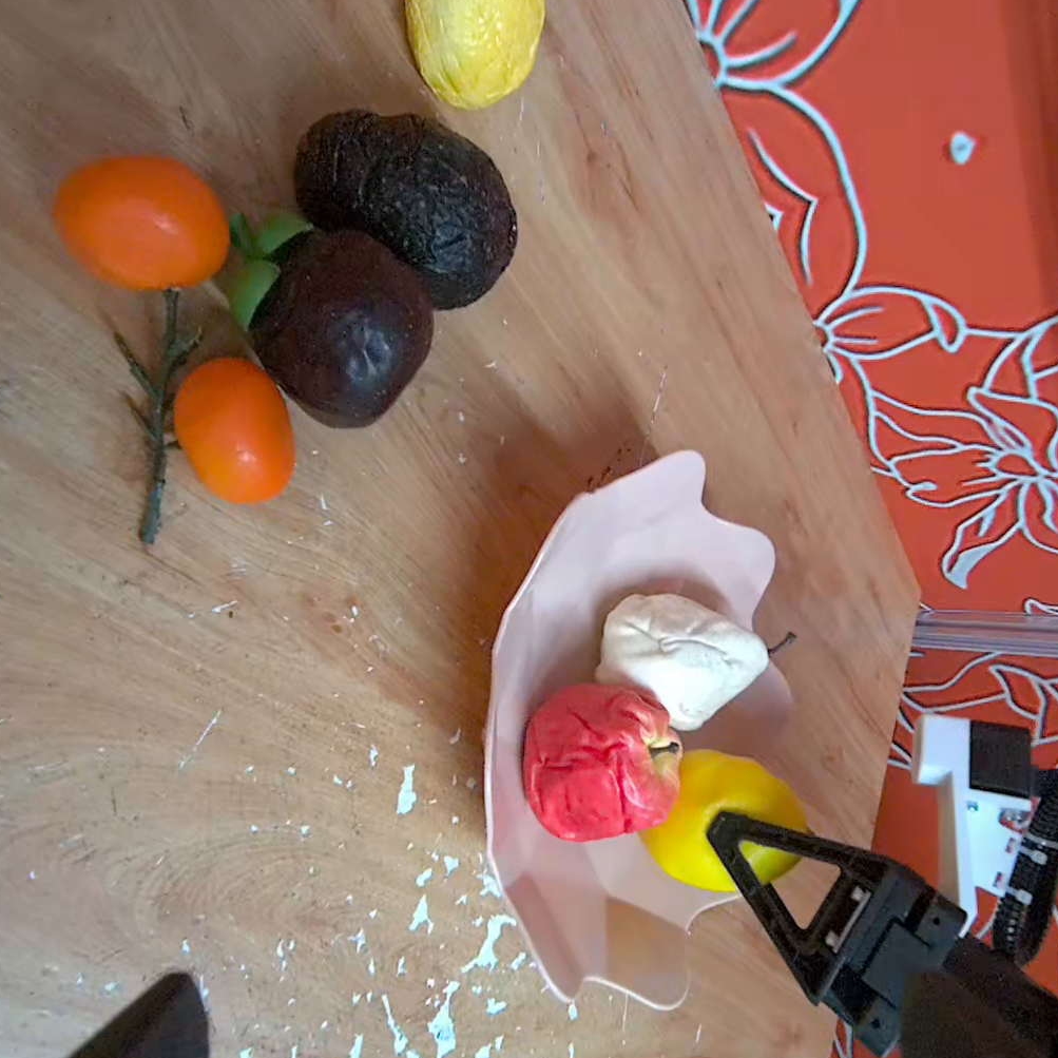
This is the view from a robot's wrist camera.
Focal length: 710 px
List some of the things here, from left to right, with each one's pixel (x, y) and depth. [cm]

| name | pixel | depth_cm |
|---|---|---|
| orange tomato | [135, 223] | 19.1 |
| orange tomato | [233, 425] | 21.4 |
| dark avocado | [343, 325] | 22.1 |
| dark avocado | [427, 192] | 24.5 |
| red apple | [600, 762] | 31.2 |
| pink bowl | [604, 912] | 36.6 |

